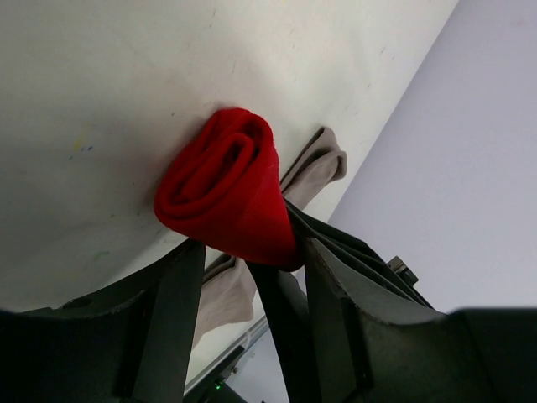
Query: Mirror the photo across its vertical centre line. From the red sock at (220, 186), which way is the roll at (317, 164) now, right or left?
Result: left
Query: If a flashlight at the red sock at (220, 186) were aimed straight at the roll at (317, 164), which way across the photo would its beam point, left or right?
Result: right
